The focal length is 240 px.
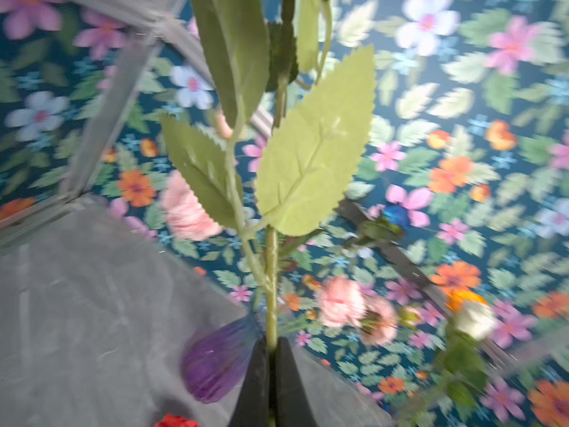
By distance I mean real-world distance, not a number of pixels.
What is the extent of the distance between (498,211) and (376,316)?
16.05 inches

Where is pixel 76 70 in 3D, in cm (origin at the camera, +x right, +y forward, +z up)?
(-32.5, 35.9, 20.9)

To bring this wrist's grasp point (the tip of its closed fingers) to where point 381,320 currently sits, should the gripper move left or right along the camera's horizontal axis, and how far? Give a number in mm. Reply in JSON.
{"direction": "right", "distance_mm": 154}

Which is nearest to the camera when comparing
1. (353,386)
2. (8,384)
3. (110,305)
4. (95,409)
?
(8,384)

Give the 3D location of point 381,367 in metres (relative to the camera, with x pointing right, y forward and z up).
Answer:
(0.322, 0.803, -0.479)

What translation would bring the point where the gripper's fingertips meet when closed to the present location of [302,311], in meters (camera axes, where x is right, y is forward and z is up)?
(0.055, 0.619, -0.222)

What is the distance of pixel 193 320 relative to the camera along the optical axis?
52.2cm

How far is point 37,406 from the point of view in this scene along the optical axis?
288mm

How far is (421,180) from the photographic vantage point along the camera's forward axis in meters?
0.534

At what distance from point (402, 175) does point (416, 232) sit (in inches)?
5.77

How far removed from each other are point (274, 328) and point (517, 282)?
2.689ft

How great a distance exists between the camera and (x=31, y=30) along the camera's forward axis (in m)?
0.269

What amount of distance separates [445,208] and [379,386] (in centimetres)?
64.0

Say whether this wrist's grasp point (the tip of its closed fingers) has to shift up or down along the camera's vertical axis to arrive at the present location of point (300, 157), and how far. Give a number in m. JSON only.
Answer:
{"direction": "up", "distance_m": 0.069}

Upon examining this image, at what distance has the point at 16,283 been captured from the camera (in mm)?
348

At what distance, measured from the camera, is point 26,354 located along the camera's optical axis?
308 mm

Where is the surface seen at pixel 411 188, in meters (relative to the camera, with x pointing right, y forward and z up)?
(0.280, 0.543, 0.052)

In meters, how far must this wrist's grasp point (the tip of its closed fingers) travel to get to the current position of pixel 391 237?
0.401

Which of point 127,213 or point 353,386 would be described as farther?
point 353,386

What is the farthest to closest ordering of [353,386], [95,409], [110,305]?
[353,386] > [110,305] > [95,409]

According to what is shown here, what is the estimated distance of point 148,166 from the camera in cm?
53.4

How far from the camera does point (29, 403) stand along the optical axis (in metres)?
0.285

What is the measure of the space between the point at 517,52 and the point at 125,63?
27.26 inches

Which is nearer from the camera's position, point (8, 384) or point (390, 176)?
point (8, 384)

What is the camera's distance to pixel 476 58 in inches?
17.15

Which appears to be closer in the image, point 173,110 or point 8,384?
point 8,384

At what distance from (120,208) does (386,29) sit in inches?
26.37
